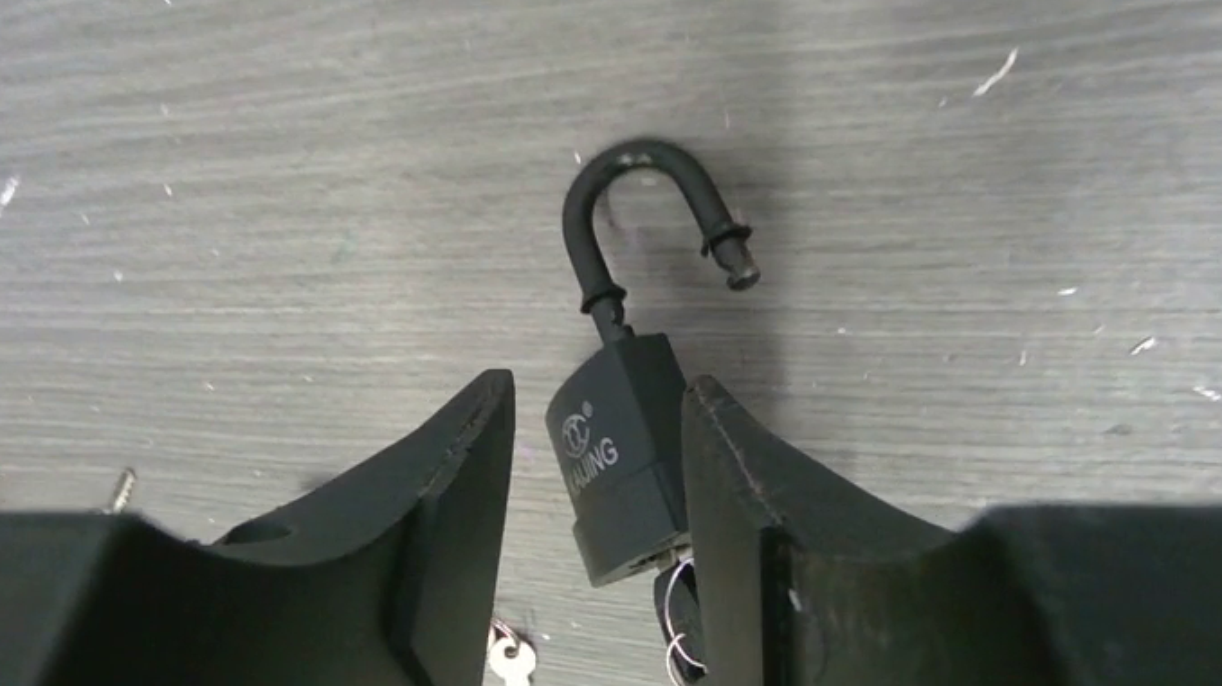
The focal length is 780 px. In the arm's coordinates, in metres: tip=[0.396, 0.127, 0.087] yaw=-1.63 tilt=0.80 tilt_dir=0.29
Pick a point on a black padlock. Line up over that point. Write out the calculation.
Black padlock: at (615, 407)
Going straight down, the gripper lands at: (647, 353)
Gap right in the image ≈ -0.006 m
Gap up in the image ≈ -0.012 m
Image right, in the arm's axes = (cos(yaw), sin(yaw)) = (cos(-1.63), sin(-1.63)) = (-0.059, -0.998)
Image up, in the arm's axes = (-sin(yaw), cos(yaw)) = (0.998, -0.059)
Move = gap right × image right + gap up × image up = -0.006 × (-0.059, -0.998) + (-0.012) × (0.998, -0.059) = (-0.012, 0.007) m
New position = tip + move = (0.396, 0.127) + (-0.012, 0.007) = (0.384, 0.134) m
Distance to move = √((-0.012)² + 0.007²) = 0.014 m
Lined up before moving (within 0.02 m)? 0.014 < 0.02, so yes
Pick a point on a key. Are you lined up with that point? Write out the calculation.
Key: at (509, 656)
Going straight down, the gripper lands at: (647, 353)
Gap right in the image ≈ -0.056 m
Gap up in the image ≈ -0.112 m
Image right, in the arm's axes = (cos(yaw), sin(yaw)) = (cos(-1.63), sin(-1.63)) = (-0.059, -0.998)
Image up, in the arm's axes = (-sin(yaw), cos(yaw)) = (0.998, -0.059)
Move = gap right × image right + gap up × image up = -0.056 × (-0.059, -0.998) + (-0.112) × (0.998, -0.059) = (-0.108, 0.062) m
New position = tip + move = (0.396, 0.127) + (-0.108, 0.062) = (0.288, 0.189) m
Distance to move = √((-0.108)² + 0.062²) = 0.125 m
Lined up (within 0.02 m)? 0.125 ≥ 0.02, so no
